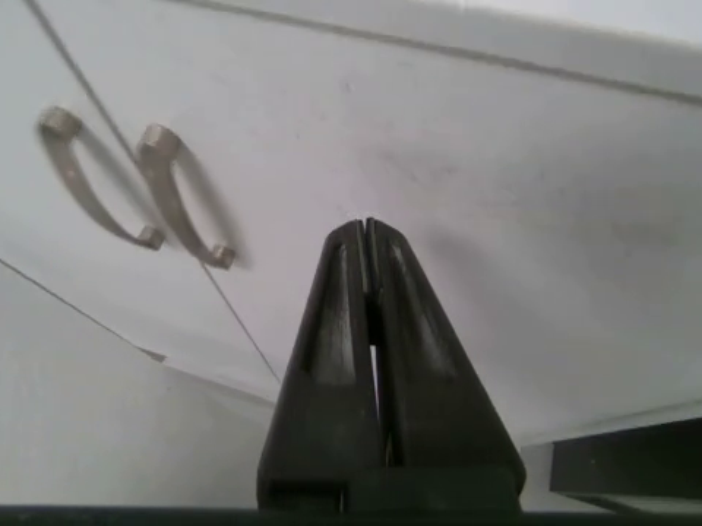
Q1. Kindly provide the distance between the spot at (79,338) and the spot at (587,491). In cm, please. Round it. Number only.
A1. 84

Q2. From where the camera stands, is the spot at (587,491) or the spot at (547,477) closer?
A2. spot at (587,491)

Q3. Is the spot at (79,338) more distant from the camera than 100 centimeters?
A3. No.

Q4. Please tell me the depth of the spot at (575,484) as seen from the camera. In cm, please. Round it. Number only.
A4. 73

